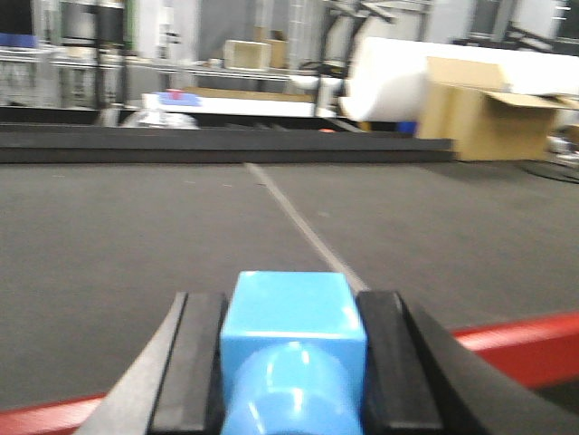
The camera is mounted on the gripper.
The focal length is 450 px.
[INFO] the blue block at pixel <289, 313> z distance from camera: 10.0 cm
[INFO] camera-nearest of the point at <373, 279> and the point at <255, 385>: the point at <255, 385>
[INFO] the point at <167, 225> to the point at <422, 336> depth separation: 78.9 cm
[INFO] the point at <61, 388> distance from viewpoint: 46.5 cm
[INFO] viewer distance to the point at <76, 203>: 93.4 cm
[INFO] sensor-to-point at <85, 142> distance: 119.0 cm
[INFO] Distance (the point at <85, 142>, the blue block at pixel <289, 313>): 122.9 cm
